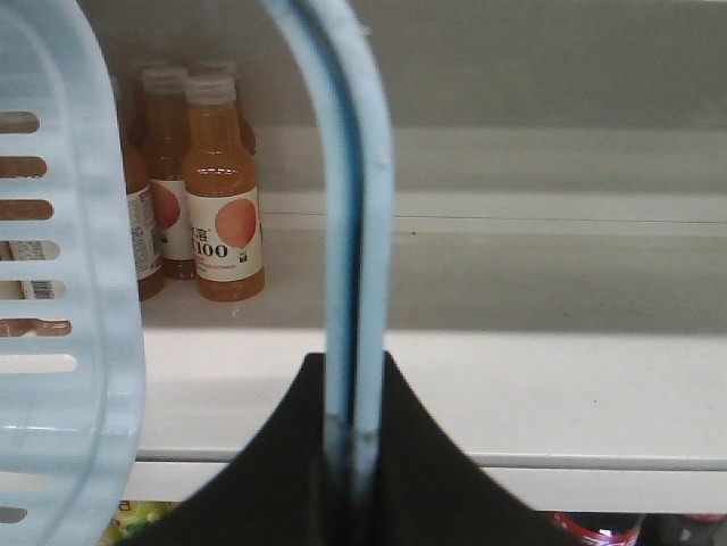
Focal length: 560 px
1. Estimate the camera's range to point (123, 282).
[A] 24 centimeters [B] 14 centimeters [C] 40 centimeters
A
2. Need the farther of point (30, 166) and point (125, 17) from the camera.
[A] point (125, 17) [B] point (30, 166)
A
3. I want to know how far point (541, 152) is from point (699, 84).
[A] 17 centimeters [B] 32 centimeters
A
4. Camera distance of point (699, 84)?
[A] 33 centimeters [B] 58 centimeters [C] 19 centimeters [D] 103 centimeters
B
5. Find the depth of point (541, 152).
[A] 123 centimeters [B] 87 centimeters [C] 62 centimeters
C
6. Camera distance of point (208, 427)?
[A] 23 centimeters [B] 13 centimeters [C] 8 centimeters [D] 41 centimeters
D
